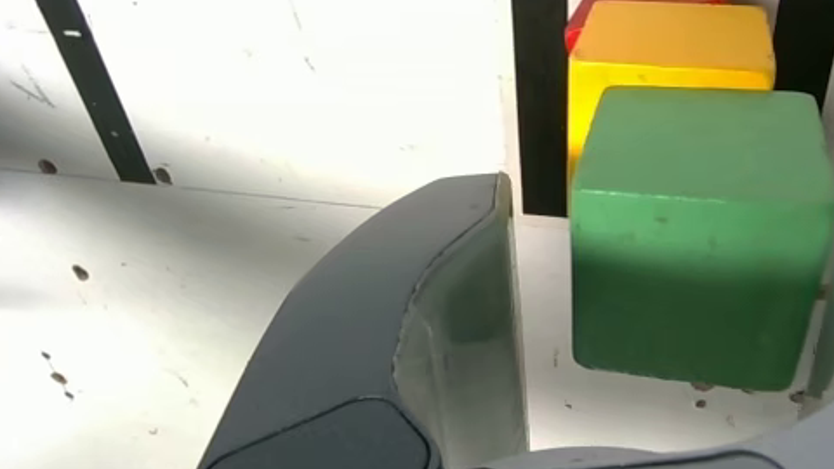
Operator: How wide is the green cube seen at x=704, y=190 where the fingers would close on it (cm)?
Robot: 3.8 cm
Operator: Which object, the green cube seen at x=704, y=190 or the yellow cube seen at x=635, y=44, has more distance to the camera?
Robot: the yellow cube
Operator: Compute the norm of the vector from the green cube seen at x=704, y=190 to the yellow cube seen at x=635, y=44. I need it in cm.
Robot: 5.2 cm
